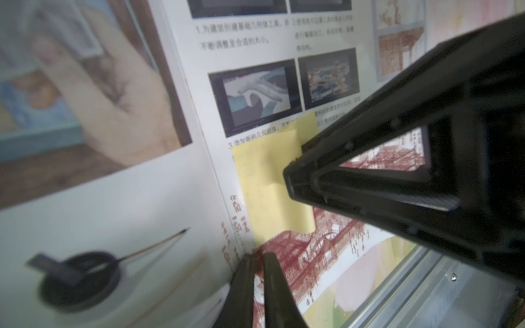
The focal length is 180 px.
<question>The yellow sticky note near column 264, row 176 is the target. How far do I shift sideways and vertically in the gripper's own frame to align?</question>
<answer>The gripper should go 0.2 centimeters right and 4.1 centimeters up.</answer>
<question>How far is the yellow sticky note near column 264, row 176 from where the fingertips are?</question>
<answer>Looks like 4.4 centimeters.</answer>
